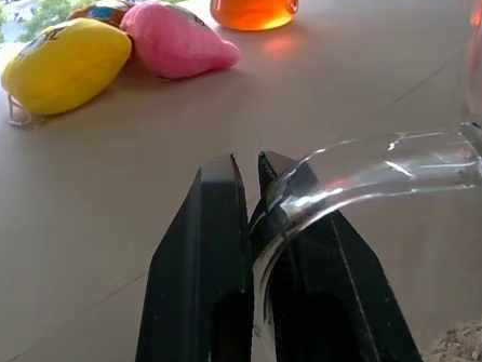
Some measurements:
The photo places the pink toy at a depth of 34.2 cm.
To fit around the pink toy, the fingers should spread 5.6 cm.
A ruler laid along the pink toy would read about 7.9 cm.
